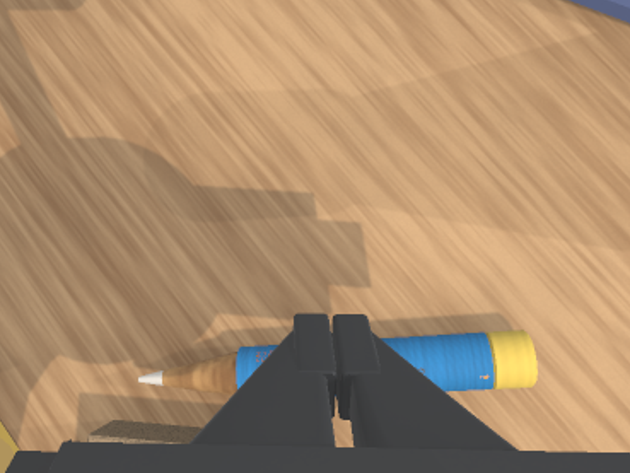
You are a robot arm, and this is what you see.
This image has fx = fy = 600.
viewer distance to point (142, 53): 9.2 inches
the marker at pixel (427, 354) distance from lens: 7.9 inches
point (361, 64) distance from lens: 9.0 inches
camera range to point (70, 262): 9.1 inches
